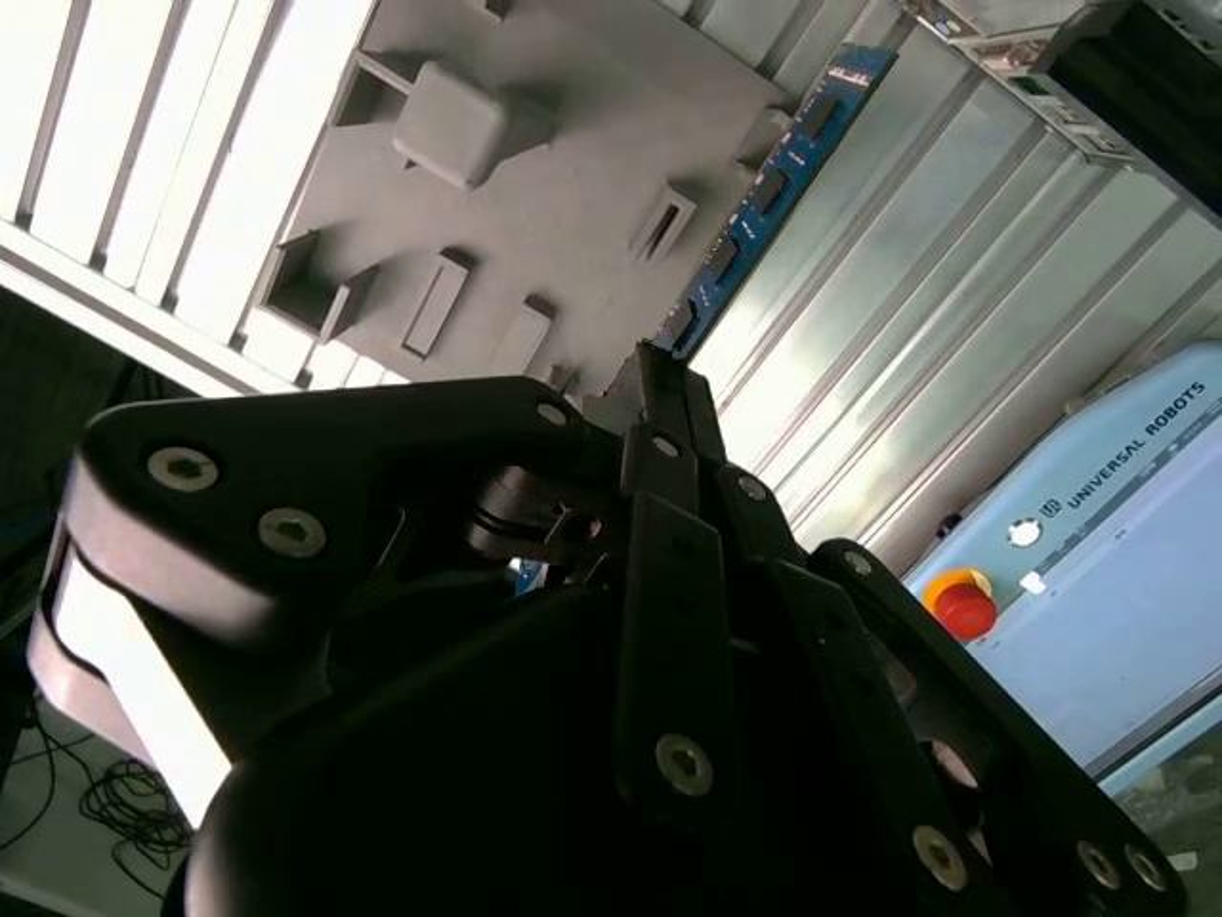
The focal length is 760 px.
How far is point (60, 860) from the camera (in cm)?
166.4
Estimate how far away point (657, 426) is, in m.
0.126
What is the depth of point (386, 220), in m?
0.369
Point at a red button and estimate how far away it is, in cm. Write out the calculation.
Pixel: (965, 610)
Edge pixels: (945, 590), (986, 632)
Size in the image = √((986 − 945)² + (632 − 590)²) = 59 px
True size ≈ 2.9 cm
Distance from the camera = focal length × true size ÷ size in the image = 760 × 2.9 ÷ 59 = 37.4 cm
